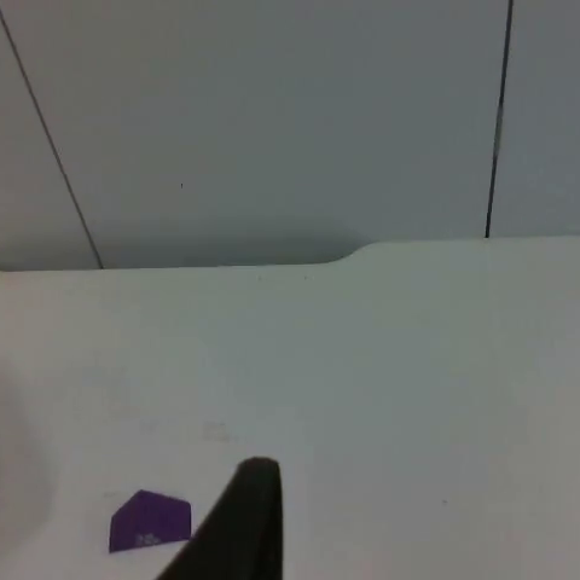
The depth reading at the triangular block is 532 mm.
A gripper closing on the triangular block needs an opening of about 58 mm.
